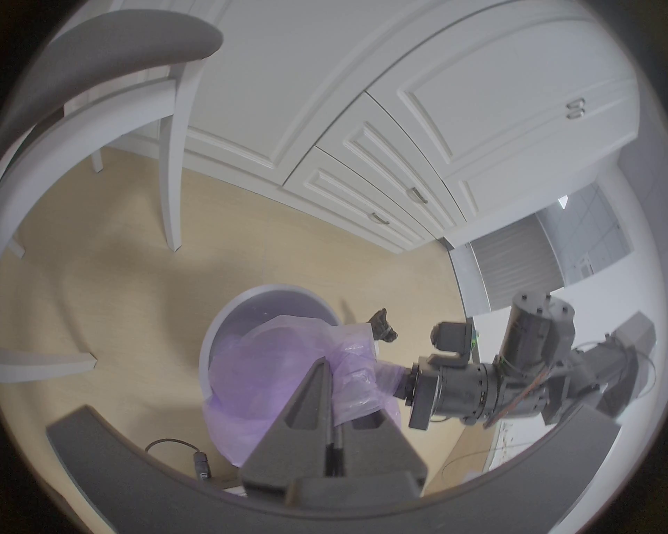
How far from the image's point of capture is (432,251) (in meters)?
1.70

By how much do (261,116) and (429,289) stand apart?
1410mm

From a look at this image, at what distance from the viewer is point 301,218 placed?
0.66m

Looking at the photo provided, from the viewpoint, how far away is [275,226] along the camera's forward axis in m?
0.58

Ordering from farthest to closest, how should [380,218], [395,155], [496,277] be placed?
[496,277] → [380,218] → [395,155]

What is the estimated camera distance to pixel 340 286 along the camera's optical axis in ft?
2.22

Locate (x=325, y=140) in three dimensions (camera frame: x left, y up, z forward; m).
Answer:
(0.021, 0.326, 0.401)

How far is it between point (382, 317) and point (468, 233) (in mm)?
2152

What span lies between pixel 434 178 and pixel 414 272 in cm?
78.4

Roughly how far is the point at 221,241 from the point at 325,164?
35.9cm

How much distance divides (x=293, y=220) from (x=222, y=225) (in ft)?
0.84

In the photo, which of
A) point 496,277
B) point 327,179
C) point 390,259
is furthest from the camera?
point 496,277

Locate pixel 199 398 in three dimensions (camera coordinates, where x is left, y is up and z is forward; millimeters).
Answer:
(290, -282, 278)

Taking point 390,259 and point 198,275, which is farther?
point 390,259

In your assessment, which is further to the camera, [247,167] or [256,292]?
[247,167]

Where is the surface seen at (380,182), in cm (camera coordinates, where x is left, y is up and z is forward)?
(-15.3, 27.8, 54.5)

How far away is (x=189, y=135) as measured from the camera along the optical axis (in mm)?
313

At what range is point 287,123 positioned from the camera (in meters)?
0.35

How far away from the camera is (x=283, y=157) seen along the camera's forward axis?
43.9 cm

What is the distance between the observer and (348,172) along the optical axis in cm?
50.3

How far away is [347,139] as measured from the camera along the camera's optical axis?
402 millimetres

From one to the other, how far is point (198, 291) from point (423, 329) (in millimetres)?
1142
